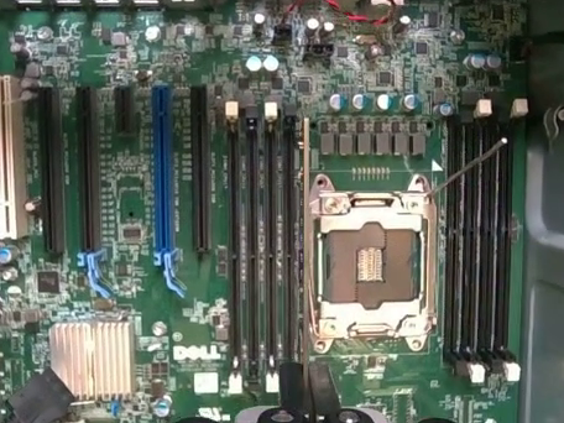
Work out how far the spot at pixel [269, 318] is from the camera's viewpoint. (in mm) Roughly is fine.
About 280mm
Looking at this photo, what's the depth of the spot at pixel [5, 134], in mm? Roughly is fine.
About 250mm
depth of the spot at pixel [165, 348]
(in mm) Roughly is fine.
About 282mm
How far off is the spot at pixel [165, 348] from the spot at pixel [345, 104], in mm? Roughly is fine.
About 174mm
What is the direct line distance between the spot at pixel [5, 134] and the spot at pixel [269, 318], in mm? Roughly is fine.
About 174mm
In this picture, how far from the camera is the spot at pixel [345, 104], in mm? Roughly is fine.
About 275mm
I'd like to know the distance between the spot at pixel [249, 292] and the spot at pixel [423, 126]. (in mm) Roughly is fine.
About 138mm
